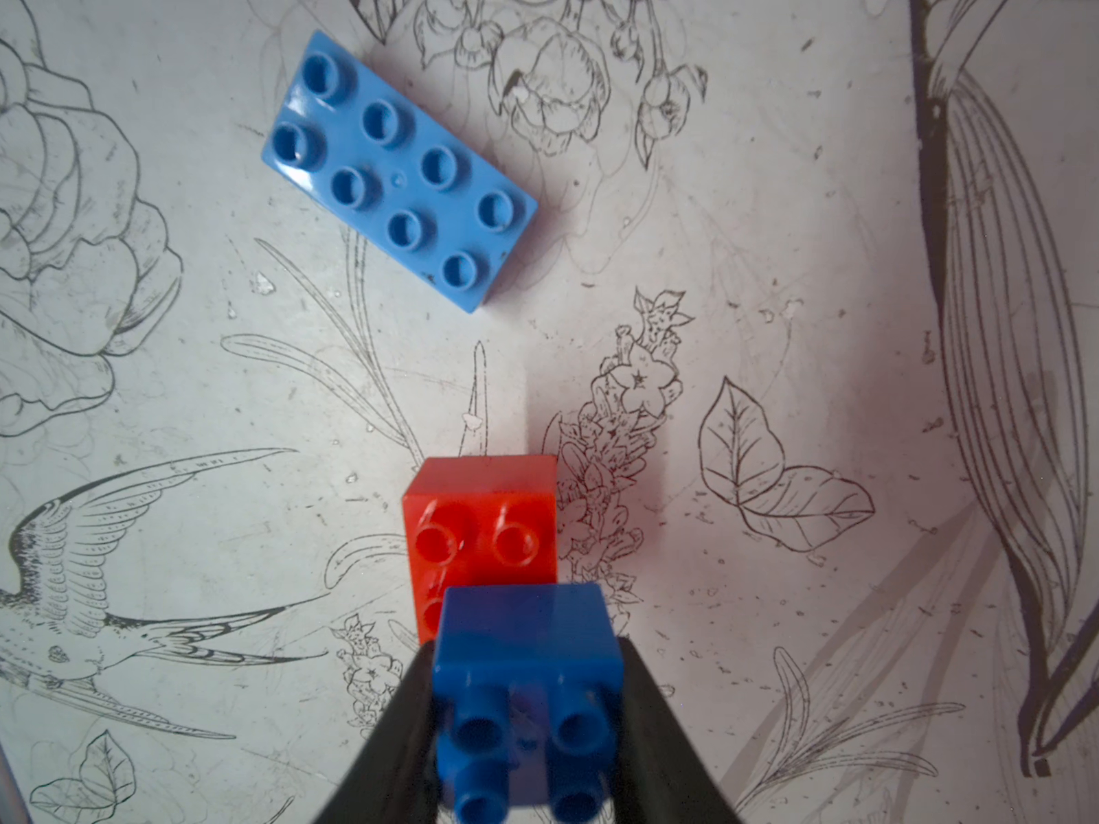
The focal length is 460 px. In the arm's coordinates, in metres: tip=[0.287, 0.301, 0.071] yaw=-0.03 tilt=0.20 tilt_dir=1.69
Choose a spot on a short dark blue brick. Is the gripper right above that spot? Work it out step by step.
Short dark blue brick: pixel (522, 645)
Spot straight below the gripper: (527, 668)
Error right in the picture ~ 0.000 m
Error up in the picture ~ 0.015 m
Picture right, in the arm's axes = (cos(yaw), sin(yaw)) = (cos(-0.03), sin(-0.03)) = (1.000, -0.030)
Picture up, in the arm's axes = (-sin(yaw), cos(yaw)) = (0.030, 1.000)
Move = error right * picture right + error up * picture up = 0.000 * (1.000, -0.030) + 0.015 * (0.030, 1.000) = (0.000, 0.015) m
Goal = tip + move = (0.287, 0.301) + (0.000, 0.015) = (0.287, 0.316) m
Length of the move = sqrt(0.000**2 + 0.015**2) = 0.015 m
Lined up (within 0.02 m)? 0.015 < 0.02, so yes
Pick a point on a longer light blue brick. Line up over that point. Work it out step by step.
Longer light blue brick: pixel (396, 173)
Spot straight below the gripper: (527, 668)
Error right in the picture ~ -0.035 m
Error up in the picture ~ 0.095 m
Picture right, in the arm's axes = (cos(yaw), sin(yaw)) = (cos(-0.03), sin(-0.03)) = (1.000, -0.030)
Picture up, in the arm's axes = (-sin(yaw), cos(yaw)) = (0.030, 1.000)
Move = error right * picture right + error up * picture up = -0.035 * (1.000, -0.030) + 0.095 * (0.030, 1.000) = (-0.032, 0.096) m
Goal = tip + move = (0.287, 0.301) + (-0.032, 0.096) = (0.255, 0.397) m
Length of the move = sqrt((-0.032)**2 + 0.096**2) = 0.101 m
Lined up to begin with (within 0.02 m)? 0.101 >= 0.02, so no
